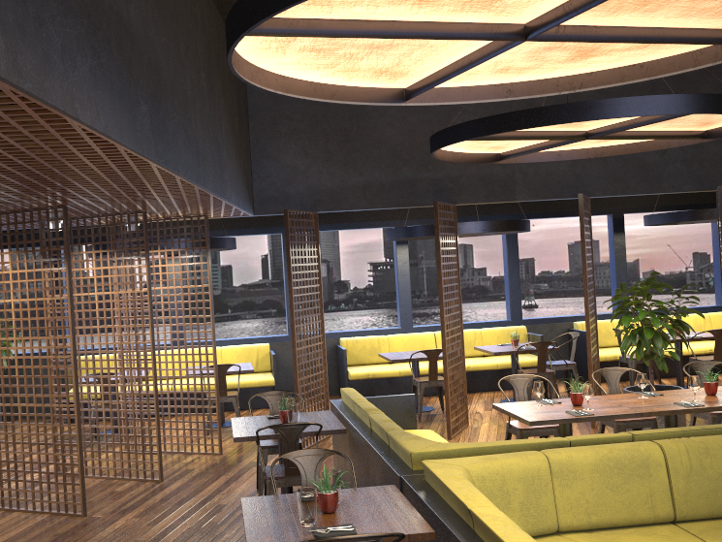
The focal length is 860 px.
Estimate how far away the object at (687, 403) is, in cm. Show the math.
Edges: (674, 404), (704, 404)
Actual size: about 24.1 cm
Size in pixels = 704 - 674 = 30 px
Depth = focal length * actual size / size in pixels = 860 * 24.1 / 30 = 690.9 cm
